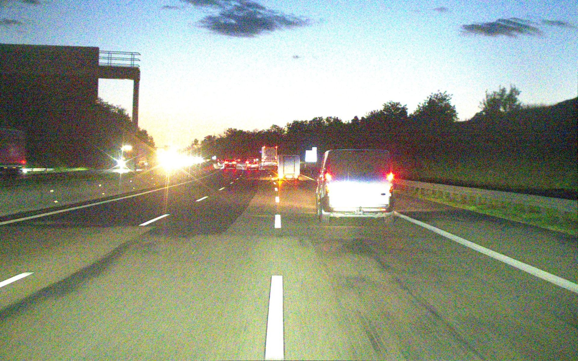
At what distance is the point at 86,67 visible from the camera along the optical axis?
67488mm

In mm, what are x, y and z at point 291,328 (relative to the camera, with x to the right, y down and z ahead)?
(43, 1445, 9889)

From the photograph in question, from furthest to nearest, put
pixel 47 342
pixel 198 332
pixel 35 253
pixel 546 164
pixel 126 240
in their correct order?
pixel 546 164
pixel 126 240
pixel 35 253
pixel 198 332
pixel 47 342

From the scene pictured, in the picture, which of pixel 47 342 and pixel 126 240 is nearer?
pixel 47 342

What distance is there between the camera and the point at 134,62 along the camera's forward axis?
67568mm

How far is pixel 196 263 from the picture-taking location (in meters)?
16.3

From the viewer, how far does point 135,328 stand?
32.0ft

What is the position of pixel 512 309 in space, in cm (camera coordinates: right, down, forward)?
(247, 144, 1130)

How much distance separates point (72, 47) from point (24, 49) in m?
3.65

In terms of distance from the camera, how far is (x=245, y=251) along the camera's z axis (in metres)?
18.5

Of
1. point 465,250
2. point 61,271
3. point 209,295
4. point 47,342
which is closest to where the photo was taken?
point 47,342

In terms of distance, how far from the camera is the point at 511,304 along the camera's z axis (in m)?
11.7

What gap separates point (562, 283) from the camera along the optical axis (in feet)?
45.6

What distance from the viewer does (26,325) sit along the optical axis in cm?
983

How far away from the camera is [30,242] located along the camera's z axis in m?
20.1

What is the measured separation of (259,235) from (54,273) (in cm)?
854

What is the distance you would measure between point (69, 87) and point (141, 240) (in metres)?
49.7

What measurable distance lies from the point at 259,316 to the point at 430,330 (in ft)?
5.89

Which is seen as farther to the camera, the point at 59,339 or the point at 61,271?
the point at 61,271

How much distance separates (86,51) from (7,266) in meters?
54.8

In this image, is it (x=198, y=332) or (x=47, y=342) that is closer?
(x=47, y=342)

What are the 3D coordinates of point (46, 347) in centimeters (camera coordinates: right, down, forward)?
(-203, 143, 867)

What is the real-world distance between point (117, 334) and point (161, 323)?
0.77 meters
